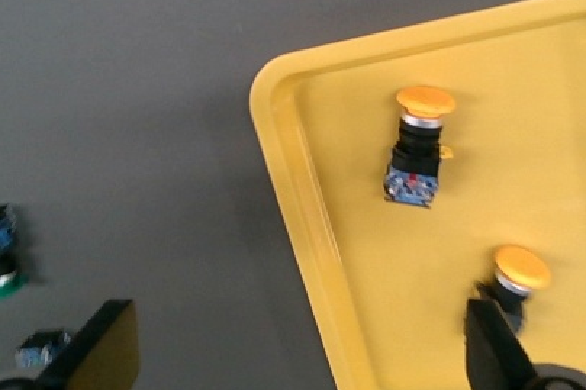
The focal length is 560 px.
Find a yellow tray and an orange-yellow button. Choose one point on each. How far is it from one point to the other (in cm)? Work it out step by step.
Yellow tray: pixel (560, 132), depth ≈ 38.8 cm
Orange-yellow button: pixel (428, 103), depth ≈ 36.5 cm
Gap across the image ≈ 9.8 cm
Depth gap = 38.8 − 36.5 = 2.3 cm
Distance = √(gap across the image² + depth gap²) = √(9.8² + 2.3²) = 10.1 cm
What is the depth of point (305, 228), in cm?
41.6
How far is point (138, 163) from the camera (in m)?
0.456
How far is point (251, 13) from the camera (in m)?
0.401
